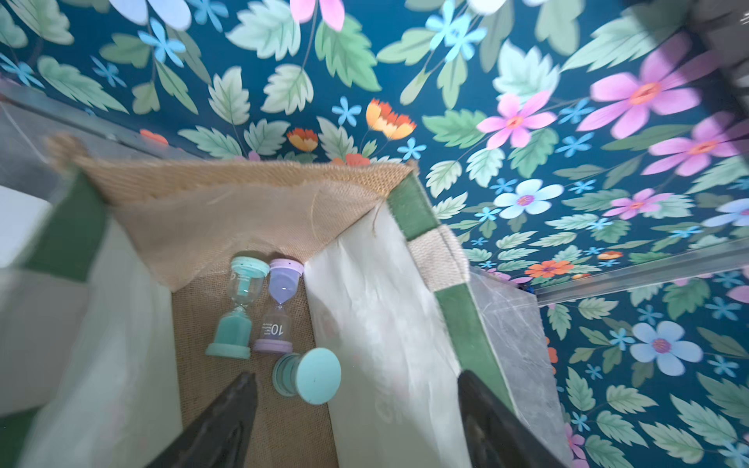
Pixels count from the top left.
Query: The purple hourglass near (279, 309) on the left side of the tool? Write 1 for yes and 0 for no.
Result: 1
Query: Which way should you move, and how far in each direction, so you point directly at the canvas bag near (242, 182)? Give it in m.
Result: left 0.064, up 0.049
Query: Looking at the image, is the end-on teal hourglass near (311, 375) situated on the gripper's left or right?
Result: left
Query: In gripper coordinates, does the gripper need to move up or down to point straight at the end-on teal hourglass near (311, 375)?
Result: down
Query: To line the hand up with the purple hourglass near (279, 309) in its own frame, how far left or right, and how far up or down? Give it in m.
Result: left 0.098, down 0.124
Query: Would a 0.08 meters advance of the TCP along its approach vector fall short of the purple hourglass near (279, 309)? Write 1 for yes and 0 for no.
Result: 1
